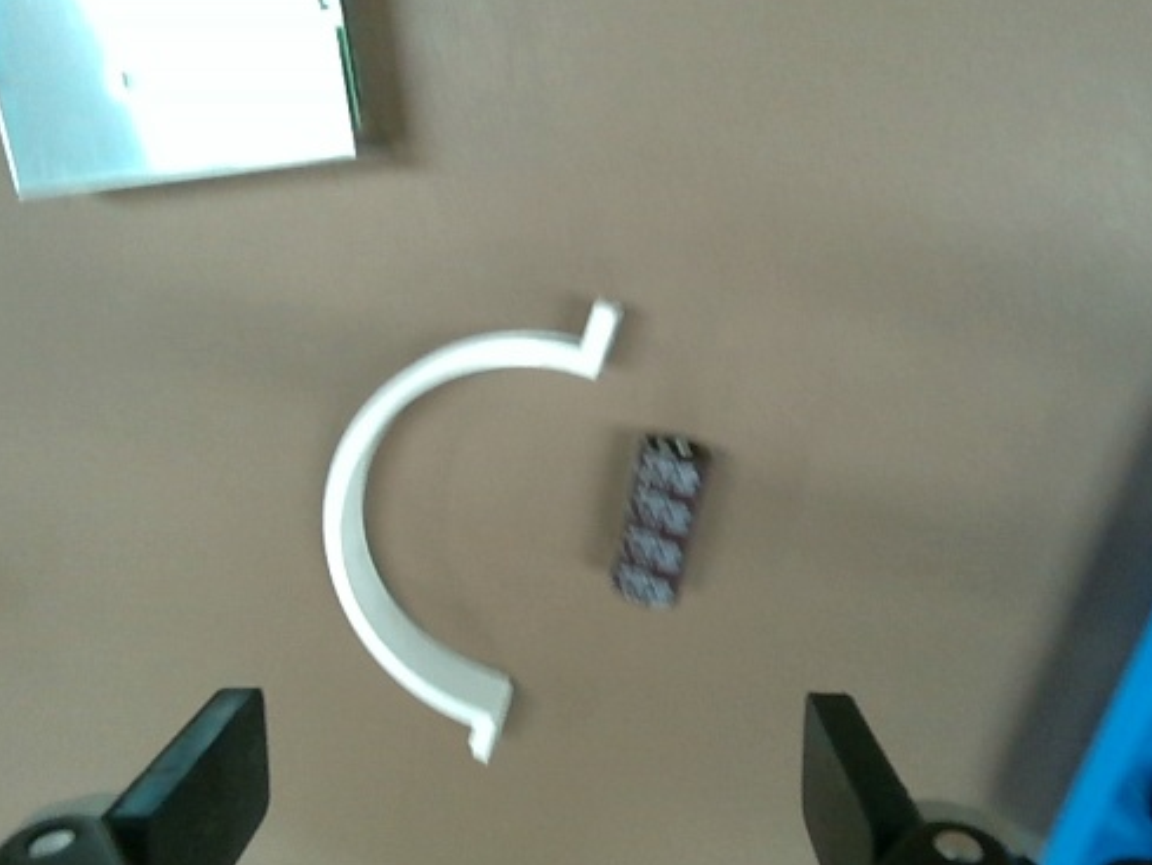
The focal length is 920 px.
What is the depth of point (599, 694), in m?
0.398
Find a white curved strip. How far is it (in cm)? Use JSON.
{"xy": [467, 691], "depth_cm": 38.5}
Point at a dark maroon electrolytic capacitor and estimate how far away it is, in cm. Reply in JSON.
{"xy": [670, 474], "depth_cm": 33.8}
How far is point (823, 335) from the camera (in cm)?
34.7
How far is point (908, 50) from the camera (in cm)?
31.7
